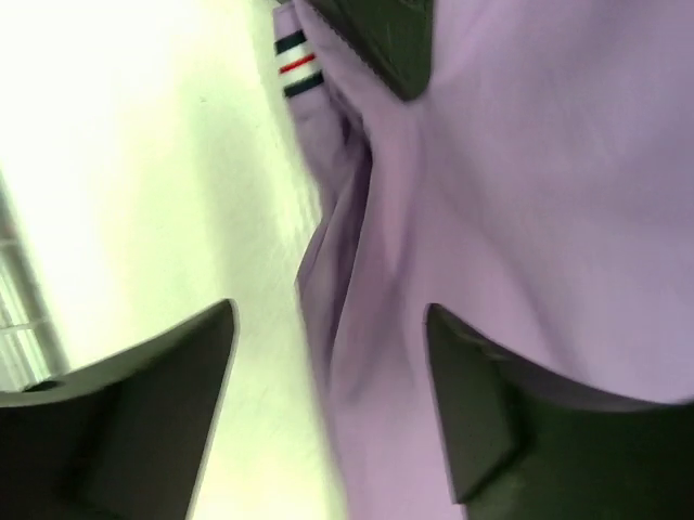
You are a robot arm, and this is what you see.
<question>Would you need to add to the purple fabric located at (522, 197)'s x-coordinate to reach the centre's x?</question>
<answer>no</answer>
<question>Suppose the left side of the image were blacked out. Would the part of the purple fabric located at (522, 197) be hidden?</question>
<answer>no</answer>
